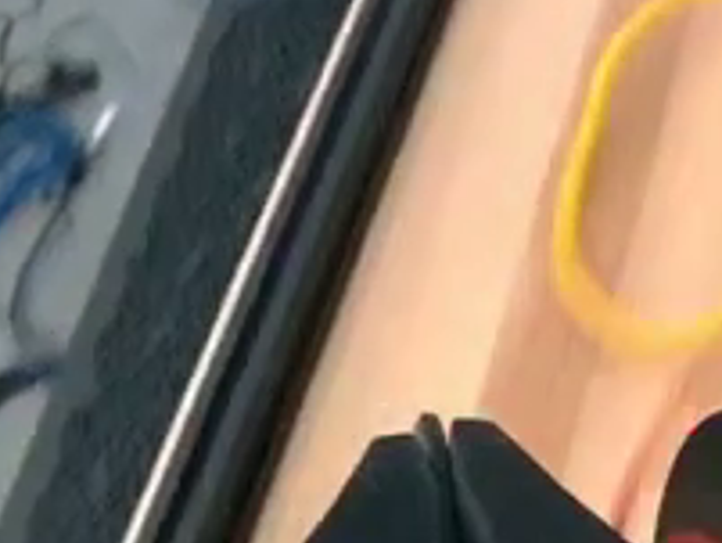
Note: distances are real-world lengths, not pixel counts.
Input: Distance of the spot at (490, 501) relative to the spot at (62, 447)? Tell me briefly.
Output: Close to 0.569 m.
Input: Tell me the distance from the viewpoint to the spot at (490, 501). Tell me briefly.
Output: I'd say 0.086 m.
Input: How far would I have to move to get from the spot at (152, 372) to the spot at (655, 12) in a straight line? Tell me briefly.
Output: I get 0.372 m.
